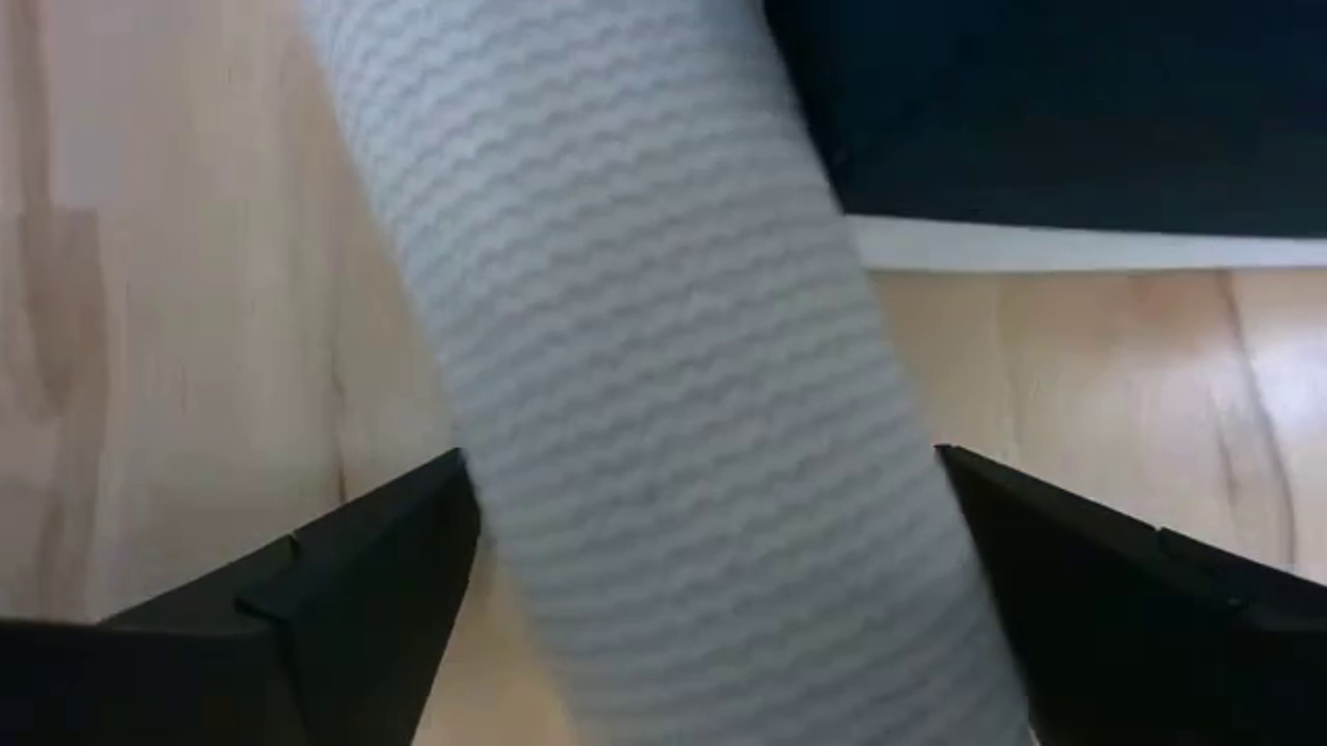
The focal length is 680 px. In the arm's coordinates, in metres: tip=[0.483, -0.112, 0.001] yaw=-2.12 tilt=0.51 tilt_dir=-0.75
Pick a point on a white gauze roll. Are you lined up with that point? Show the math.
White gauze roll: at (664, 374)
Where the gripper would land: (726, 486)
Error right in the picture ≈ -0.014 m
Error up in the picture ≈ 0.014 m
Picture right, in the arm's axes = (cos(yaw), sin(yaw)) = (cos(-2.12), sin(-2.12)) = (-0.522, -0.853)
Picture up, in the arm's axes = (-sin(yaw), cos(yaw)) = (0.853, -0.522)
Move = error right * picture right + error up * picture up = -0.014 * (-0.522, -0.853) + 0.014 * (0.853, -0.522) = (0.019, 0.005) m
Target = tip + move = (0.483, -0.112) + (0.019, 0.005) = (0.502, -0.107) m
Length of the move = sqrt(0.019^2 + 0.005^2) = 0.01965 m
Lined up (within 0.02 m)? 0.01965 < 0.02, so yes
